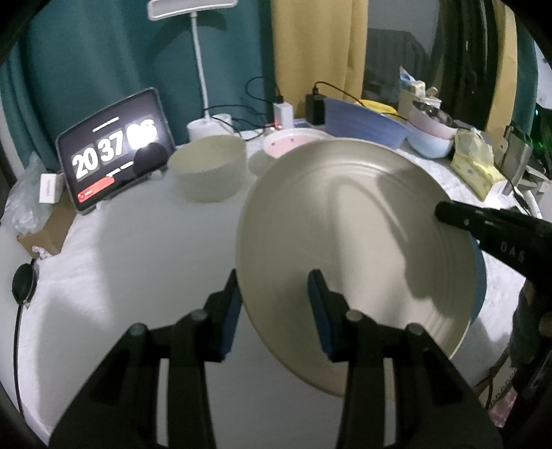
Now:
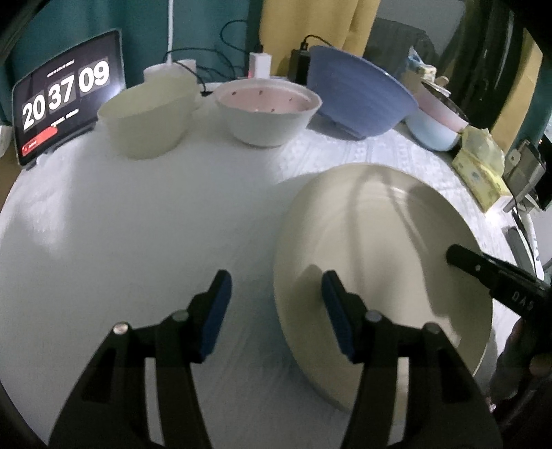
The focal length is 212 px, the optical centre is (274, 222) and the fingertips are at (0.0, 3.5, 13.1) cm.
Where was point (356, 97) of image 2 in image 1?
[363, 136]
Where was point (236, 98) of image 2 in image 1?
[276, 147]
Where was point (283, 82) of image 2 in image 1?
[307, 129]
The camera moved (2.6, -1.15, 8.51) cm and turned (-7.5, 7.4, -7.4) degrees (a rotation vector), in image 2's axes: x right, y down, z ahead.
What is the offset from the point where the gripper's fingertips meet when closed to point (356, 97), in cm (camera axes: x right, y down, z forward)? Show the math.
In image 1: (363, 136)
Lens distortion: too large to triangulate
Depth ≈ 19.0 cm
Right of the camera ≈ 8.9 cm
Down from the camera ≈ -13.7 cm
Offset = (right, down, depth) − fingertips = (8.9, -13.7, 19.0) − (0.0, 3.5, 13.1) = (8.9, -17.2, 5.9) cm
Between the fingers? no
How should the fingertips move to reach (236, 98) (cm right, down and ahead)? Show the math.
In image 1: (276, 147)
Lens distortion: too large to triangulate
Depth ≈ 23.2 cm
Right of the camera ≈ -4.8 cm
Down from the camera ≈ -15.7 cm
Offset = (right, down, depth) − fingertips = (-4.8, -15.7, 23.2) − (0.0, 3.5, 13.1) = (-4.8, -19.2, 10.1) cm
Between the fingers? no
